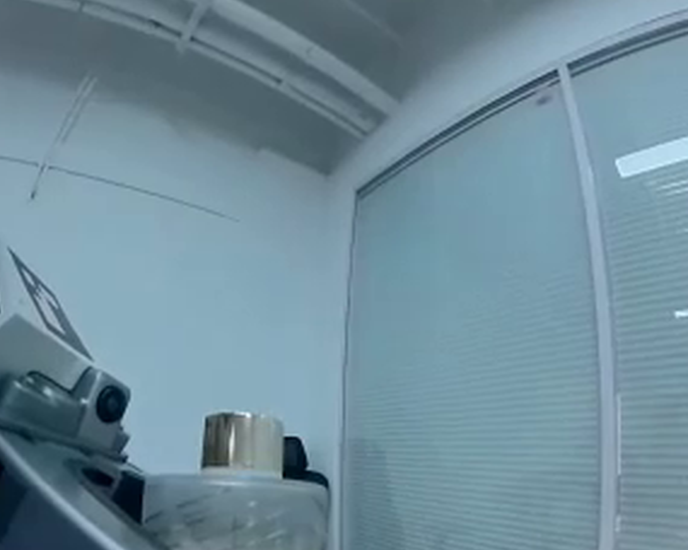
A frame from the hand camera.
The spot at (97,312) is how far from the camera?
1410 millimetres
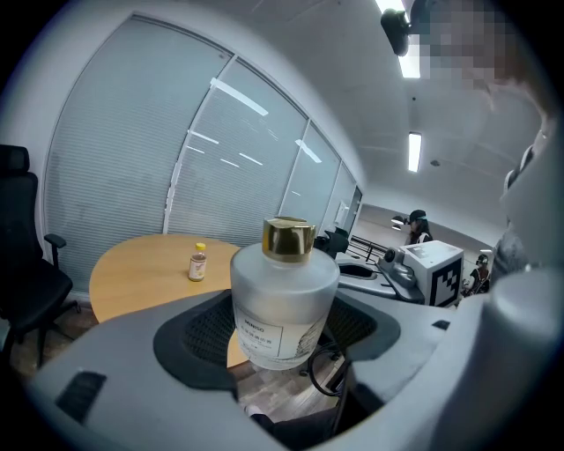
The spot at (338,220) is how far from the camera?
2806 millimetres
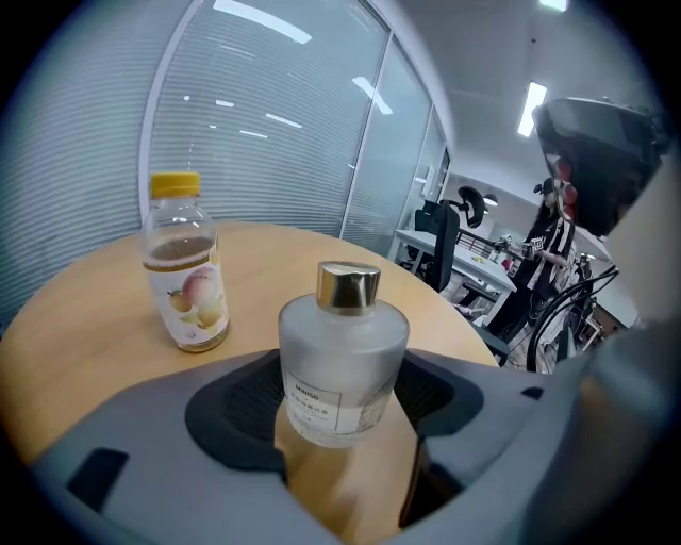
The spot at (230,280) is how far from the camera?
251 millimetres
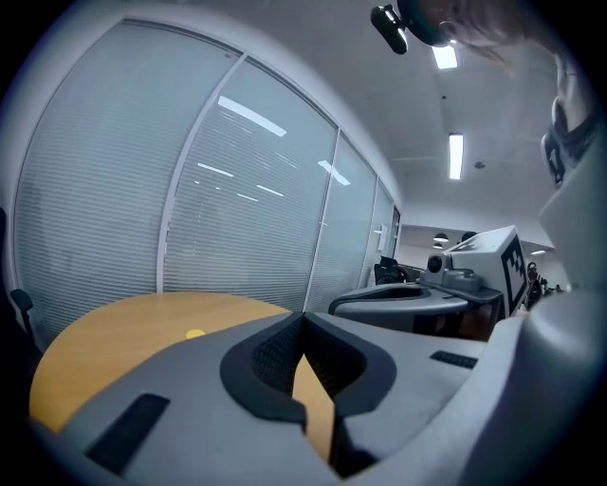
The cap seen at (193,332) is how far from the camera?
212 millimetres
